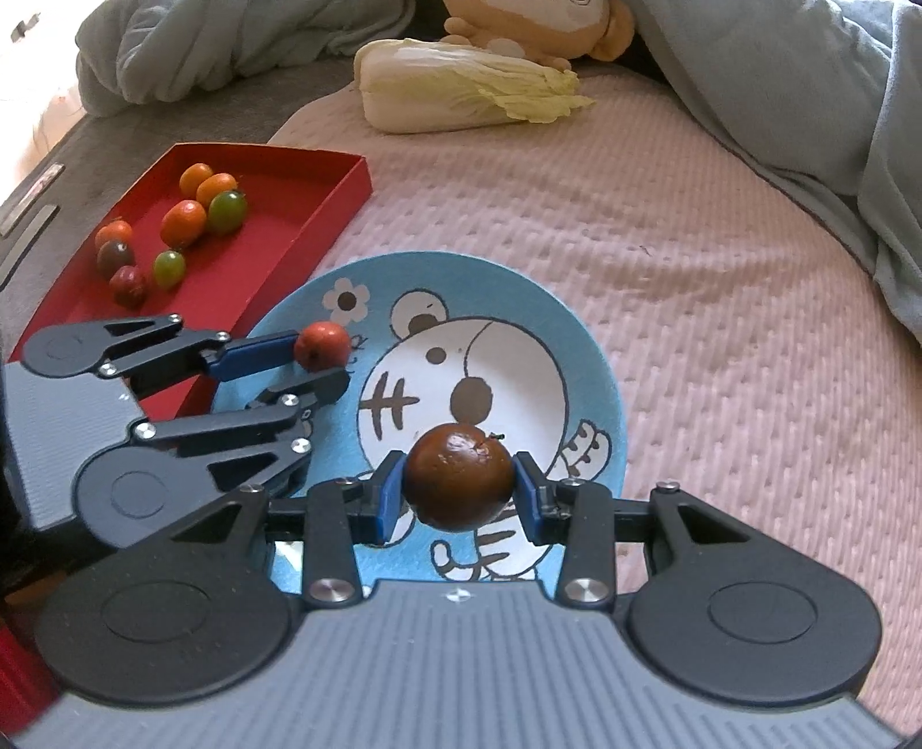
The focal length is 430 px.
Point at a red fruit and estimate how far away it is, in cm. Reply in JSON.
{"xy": [321, 344], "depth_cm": 20.4}
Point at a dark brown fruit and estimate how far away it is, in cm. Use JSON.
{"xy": [458, 484], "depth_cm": 12.4}
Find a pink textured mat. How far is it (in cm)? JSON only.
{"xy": [692, 288], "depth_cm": 24.2}
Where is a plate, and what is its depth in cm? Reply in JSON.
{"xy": [588, 358], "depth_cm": 20.4}
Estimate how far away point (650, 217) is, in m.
0.270
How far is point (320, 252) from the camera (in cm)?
26.2
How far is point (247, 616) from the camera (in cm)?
4.7
